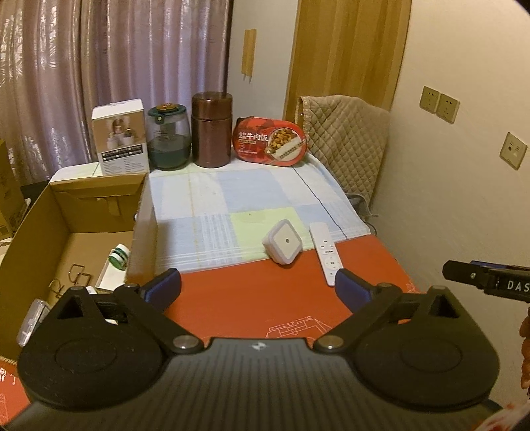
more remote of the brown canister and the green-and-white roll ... the brown canister
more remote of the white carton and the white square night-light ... the white carton
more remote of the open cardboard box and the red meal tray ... the red meal tray
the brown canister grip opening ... 10.9 centimetres
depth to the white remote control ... 43.7 centimetres
